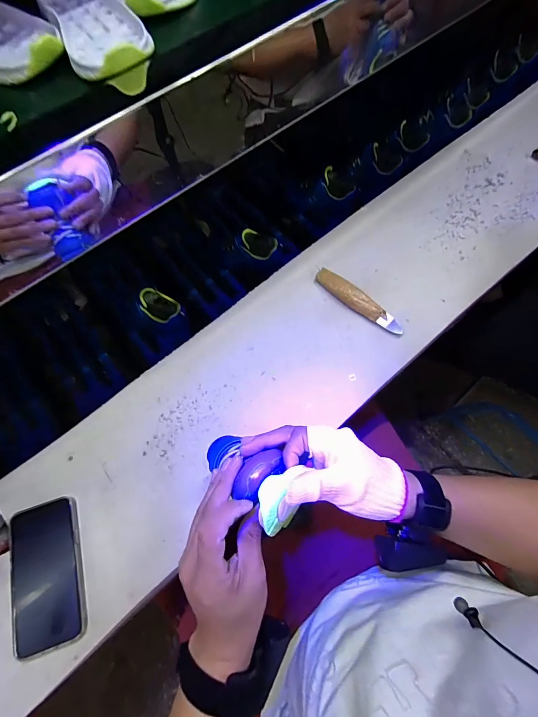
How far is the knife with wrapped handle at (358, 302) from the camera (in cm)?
50.5
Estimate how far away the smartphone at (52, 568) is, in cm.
39.4
